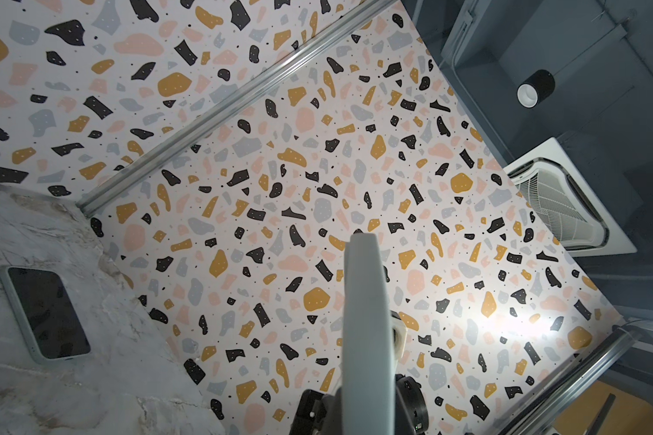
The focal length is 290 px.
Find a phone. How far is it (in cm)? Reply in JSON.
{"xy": [38, 296], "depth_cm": 43.3}
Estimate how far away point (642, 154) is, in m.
2.34
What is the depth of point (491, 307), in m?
0.79
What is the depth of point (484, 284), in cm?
80.3
